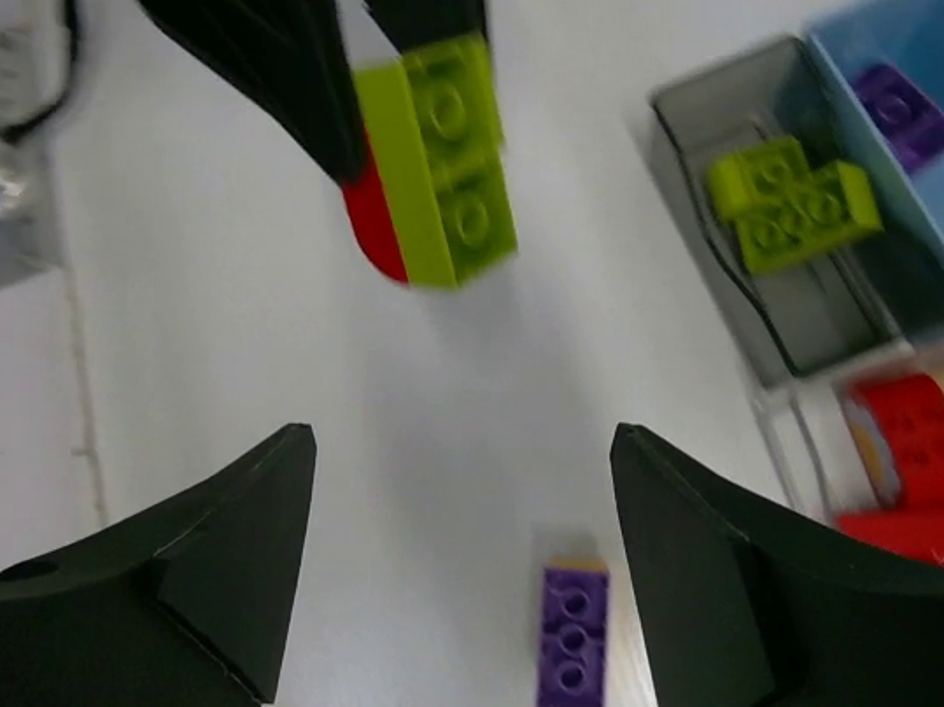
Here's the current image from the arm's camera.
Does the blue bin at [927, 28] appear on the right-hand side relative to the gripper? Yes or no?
yes

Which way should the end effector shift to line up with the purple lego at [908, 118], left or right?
right

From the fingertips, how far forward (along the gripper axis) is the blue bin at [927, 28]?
approximately 10.7 inches

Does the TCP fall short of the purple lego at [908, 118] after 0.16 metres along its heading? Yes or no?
yes

